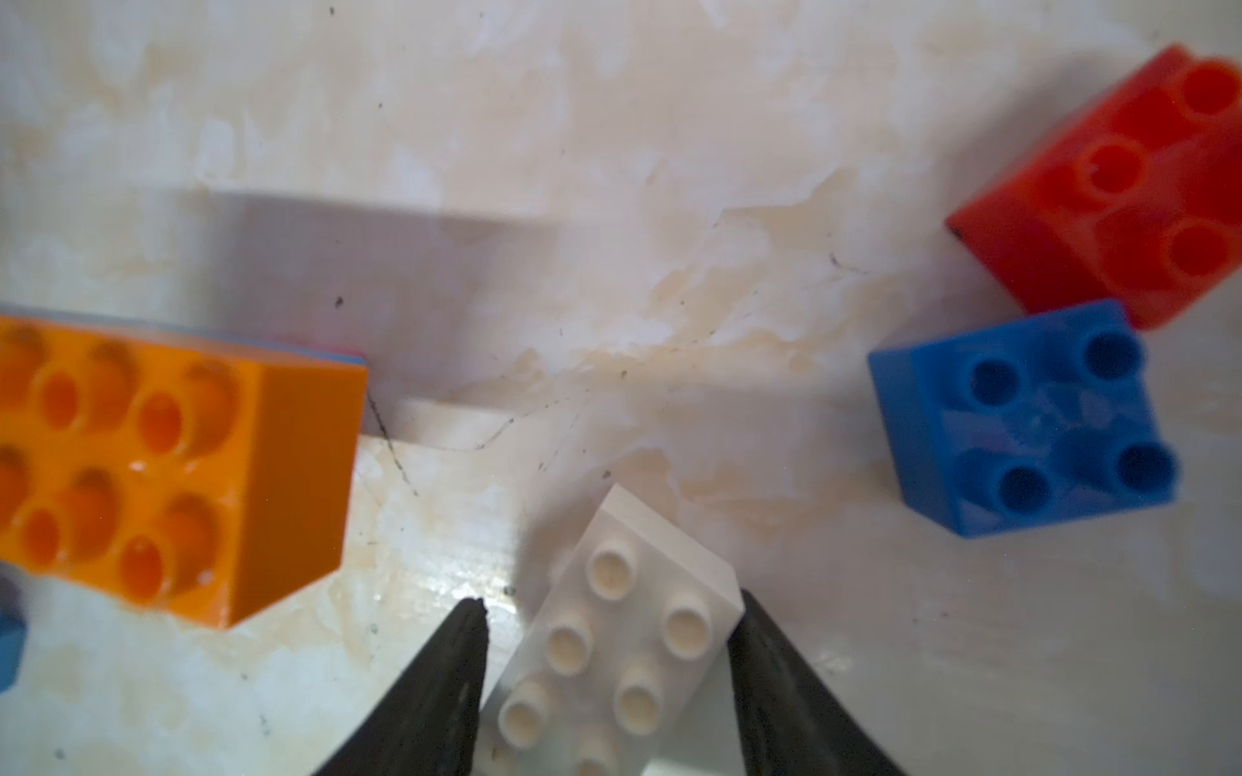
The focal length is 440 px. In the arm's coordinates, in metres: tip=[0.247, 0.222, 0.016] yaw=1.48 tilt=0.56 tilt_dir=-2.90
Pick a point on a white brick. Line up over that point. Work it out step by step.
White brick: at (625, 645)
Spot straight below the gripper: (609, 624)
Gap right in the image: about 0.006 m
Gap up in the image: about 0.003 m
Image right, in the arm's axes = (cos(yaw), sin(yaw)) = (cos(1.48), sin(1.48)) = (0.091, 0.996)
Image up, in the arm's axes = (-sin(yaw), cos(yaw)) = (-0.996, 0.091)
Move = gap right * image right + gap up * image up = 0.006 * (0.091, 0.996) + 0.003 * (-0.996, 0.091) = (-0.002, 0.006) m
Goal = tip + move = (0.247, 0.222) + (-0.002, 0.006) = (0.245, 0.228) m
Length of the move = sqrt((-0.002)^2 + 0.006^2) = 0.006 m
Lined up before the move (within 0.02 m)? 0.006 < 0.02, so yes
